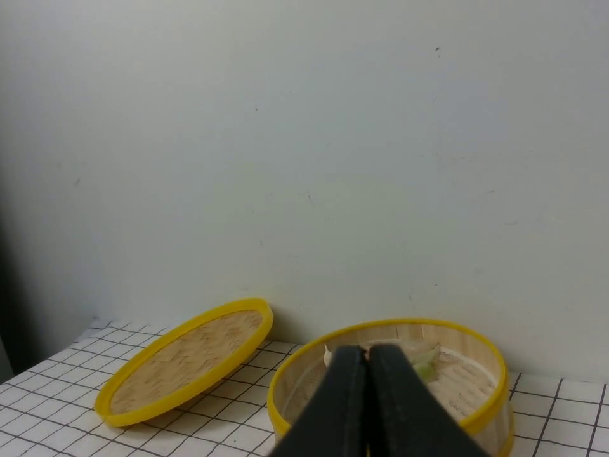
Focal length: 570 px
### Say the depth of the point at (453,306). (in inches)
about 28.3 in

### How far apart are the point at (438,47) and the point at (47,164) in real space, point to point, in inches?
about 29.5 in

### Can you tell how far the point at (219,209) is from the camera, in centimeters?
about 88.1 cm

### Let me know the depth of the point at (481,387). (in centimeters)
about 62.6 cm

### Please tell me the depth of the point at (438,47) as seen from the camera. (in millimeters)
about 623 mm

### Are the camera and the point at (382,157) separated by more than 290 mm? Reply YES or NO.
YES

